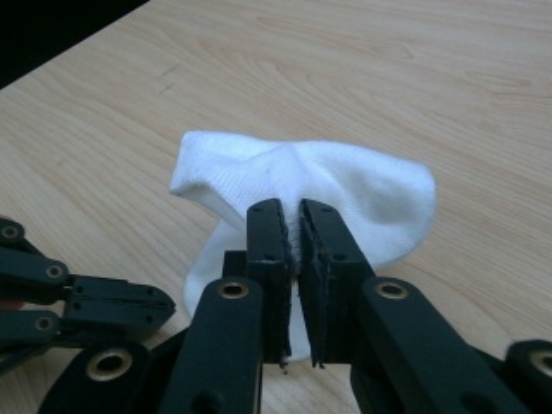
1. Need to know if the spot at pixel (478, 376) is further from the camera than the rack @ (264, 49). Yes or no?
I can't spot any rack.
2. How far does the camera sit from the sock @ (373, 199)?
12.3 centimetres
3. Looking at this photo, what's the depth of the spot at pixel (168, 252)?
19.6 centimetres
